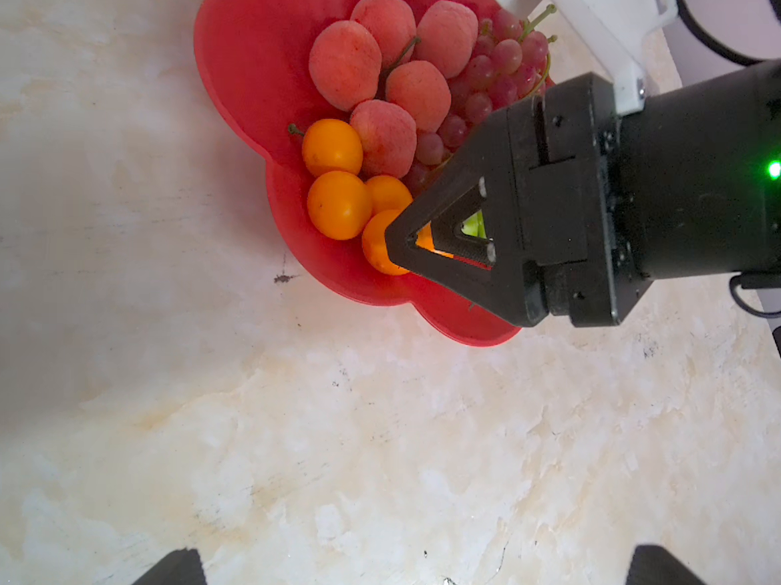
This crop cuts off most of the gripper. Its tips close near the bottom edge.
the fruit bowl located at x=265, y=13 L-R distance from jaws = 7.1 centimetres left
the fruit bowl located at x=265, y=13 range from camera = 22.6 centimetres
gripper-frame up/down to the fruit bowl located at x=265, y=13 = 11.5 centimetres up
